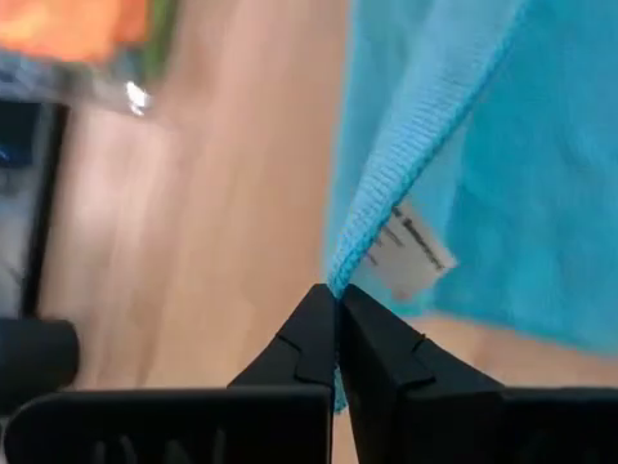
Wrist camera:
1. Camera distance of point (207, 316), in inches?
Roughly 12.5in from the viewpoint.
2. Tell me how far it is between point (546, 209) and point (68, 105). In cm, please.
Around 48.8cm.
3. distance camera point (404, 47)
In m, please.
The camera is 0.229m from point (404, 47).
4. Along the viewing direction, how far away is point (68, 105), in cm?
46.3cm from the camera.
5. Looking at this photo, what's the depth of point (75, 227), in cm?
I'd say 45.0cm.
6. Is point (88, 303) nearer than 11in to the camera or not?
no
